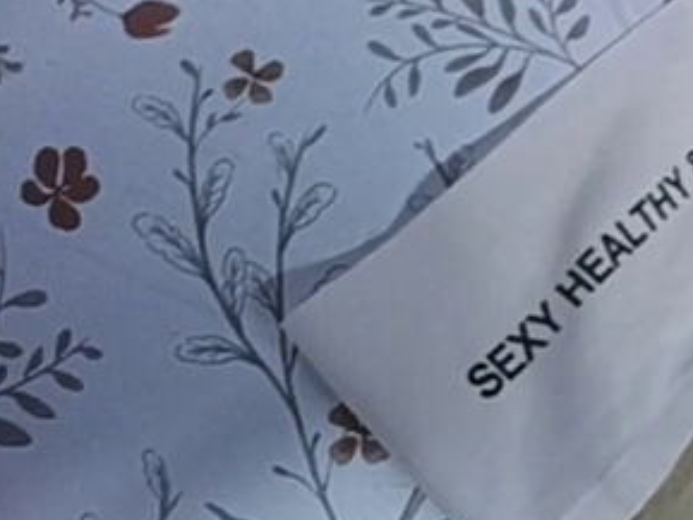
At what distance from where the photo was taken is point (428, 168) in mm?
168

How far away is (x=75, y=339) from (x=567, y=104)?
114mm

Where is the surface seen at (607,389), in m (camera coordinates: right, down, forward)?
(0.050, 0.025, 0.151)

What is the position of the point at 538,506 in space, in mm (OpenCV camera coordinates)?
(35, 47, 146)

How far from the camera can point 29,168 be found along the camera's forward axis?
0.163 m

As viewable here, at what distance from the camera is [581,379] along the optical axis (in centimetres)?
15.2

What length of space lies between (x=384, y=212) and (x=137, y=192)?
0.051 metres

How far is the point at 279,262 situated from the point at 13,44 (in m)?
0.076

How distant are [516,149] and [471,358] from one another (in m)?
0.045

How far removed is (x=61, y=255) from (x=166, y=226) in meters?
0.023

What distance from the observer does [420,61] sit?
169 mm

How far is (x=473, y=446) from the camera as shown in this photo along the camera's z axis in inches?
6.06

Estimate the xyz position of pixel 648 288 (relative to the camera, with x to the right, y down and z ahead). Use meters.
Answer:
(0.063, 0.006, 0.162)

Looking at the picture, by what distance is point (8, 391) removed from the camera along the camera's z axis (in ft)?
0.521

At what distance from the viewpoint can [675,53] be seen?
0.173 m

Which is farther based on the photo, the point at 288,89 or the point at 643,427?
the point at 288,89

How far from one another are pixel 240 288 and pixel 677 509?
0.095 meters

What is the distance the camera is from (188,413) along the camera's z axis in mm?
161

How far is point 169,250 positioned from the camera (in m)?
0.163
